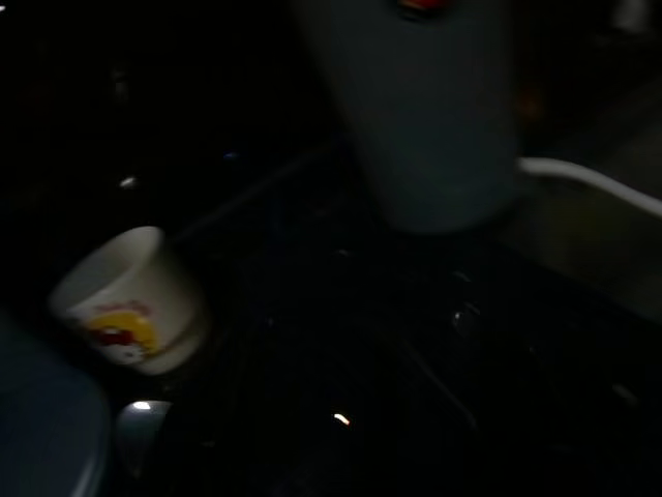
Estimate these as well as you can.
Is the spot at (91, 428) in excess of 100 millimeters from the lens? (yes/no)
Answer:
yes
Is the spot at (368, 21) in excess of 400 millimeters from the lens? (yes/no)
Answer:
no
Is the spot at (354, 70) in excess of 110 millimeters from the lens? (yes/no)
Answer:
yes
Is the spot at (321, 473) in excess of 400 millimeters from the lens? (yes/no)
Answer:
no
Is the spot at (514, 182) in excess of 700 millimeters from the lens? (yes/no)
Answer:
no
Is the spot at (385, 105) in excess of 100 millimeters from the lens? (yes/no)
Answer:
yes
